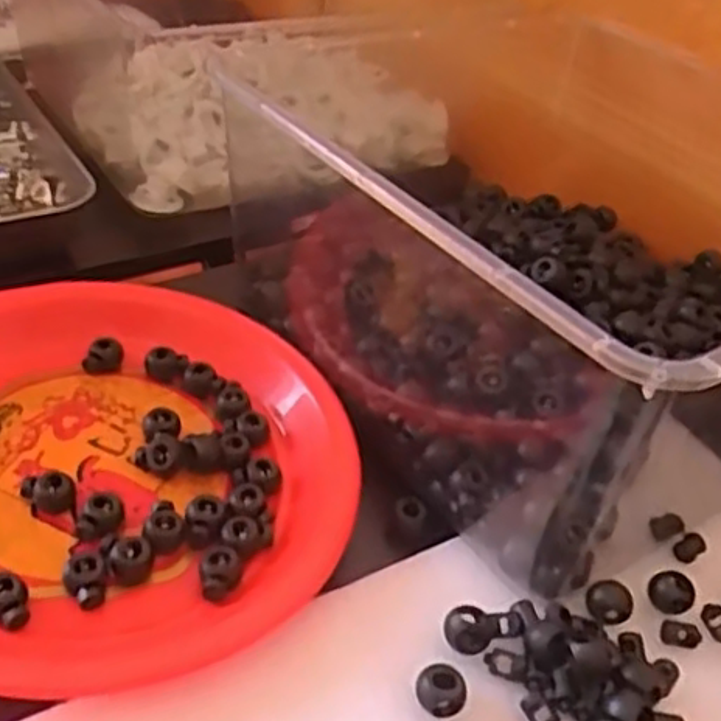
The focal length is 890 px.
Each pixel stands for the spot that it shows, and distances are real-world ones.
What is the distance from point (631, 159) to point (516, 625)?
1.240 feet

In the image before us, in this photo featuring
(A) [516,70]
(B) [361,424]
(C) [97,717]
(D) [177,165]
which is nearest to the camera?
(C) [97,717]

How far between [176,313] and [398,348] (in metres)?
0.12

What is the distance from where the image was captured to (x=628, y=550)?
41.3cm

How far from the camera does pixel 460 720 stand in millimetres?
337

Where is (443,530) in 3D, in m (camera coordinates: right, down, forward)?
(0.036, 0.074, 0.403)

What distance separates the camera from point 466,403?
0.42m

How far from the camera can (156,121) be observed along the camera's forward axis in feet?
2.01

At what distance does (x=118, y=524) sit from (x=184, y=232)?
24.9cm

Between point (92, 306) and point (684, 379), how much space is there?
0.986ft

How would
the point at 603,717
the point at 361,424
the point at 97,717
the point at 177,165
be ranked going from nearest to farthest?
1. the point at 97,717
2. the point at 603,717
3. the point at 361,424
4. the point at 177,165

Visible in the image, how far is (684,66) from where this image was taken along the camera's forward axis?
1.801 feet

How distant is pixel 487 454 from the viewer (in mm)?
409

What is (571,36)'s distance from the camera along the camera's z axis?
578mm

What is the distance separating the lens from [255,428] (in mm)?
427

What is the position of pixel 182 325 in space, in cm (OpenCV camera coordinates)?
(-9.3, -1.8, 46.2)

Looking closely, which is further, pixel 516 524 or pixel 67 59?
pixel 67 59

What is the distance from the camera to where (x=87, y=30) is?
0.77 meters

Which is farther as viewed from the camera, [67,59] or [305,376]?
[67,59]

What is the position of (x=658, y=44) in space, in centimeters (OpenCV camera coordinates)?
(18.4, -19.6, 55.7)

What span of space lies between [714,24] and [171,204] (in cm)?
34.5

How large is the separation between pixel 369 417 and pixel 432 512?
53 mm

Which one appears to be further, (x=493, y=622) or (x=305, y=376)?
(x=305, y=376)
